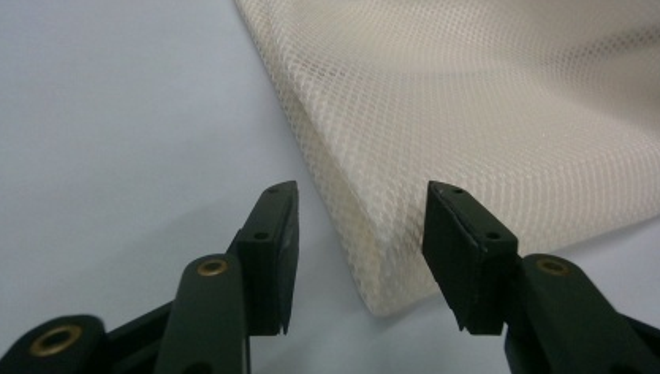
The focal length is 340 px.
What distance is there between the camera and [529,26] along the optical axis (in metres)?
0.221

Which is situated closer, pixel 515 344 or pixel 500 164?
pixel 515 344

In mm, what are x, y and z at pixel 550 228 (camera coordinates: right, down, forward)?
(89, 17, 138)

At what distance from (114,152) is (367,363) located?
0.132 meters

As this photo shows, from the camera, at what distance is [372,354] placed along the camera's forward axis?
121 mm

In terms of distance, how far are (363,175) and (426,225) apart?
0.103ft

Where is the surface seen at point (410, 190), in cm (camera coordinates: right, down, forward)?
(2.8, 0.1, 12.1)

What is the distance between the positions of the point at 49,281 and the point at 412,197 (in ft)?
0.412

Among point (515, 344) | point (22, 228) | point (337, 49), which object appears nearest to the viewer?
point (515, 344)

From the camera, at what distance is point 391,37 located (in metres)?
0.201

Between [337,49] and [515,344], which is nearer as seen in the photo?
[515,344]

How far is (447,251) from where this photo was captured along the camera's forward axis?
3.29 inches

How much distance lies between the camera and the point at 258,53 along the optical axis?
0.197 metres

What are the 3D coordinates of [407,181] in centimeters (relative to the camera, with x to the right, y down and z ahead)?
(2.8, -0.2, 12.5)

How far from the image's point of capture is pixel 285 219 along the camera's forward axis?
8.0cm

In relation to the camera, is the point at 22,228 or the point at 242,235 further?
the point at 22,228

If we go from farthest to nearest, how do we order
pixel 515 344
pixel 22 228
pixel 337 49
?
pixel 337 49 → pixel 22 228 → pixel 515 344

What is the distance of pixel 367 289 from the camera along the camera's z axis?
0.380 ft

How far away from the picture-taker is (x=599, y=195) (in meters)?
0.152

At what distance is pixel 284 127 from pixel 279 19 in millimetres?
61

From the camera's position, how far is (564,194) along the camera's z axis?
0.142 m

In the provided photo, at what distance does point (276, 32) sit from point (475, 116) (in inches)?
4.36

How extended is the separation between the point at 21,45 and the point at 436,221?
211mm
